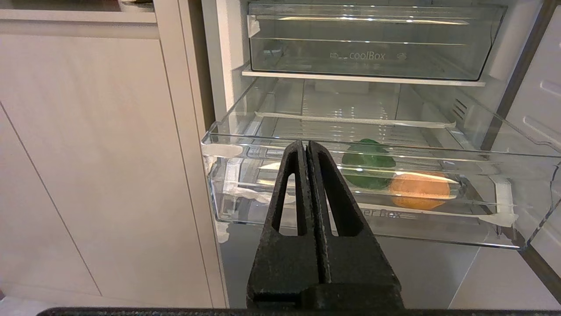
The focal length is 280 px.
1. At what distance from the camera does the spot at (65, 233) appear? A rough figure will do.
About 92 centimetres.
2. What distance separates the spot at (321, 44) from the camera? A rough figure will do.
About 53 centimetres.
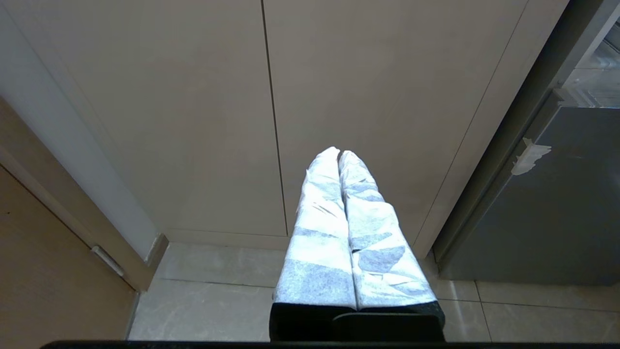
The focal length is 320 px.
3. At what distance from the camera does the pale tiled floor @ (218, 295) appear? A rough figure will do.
About 111 centimetres.
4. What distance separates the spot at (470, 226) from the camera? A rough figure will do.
About 89 centimetres.
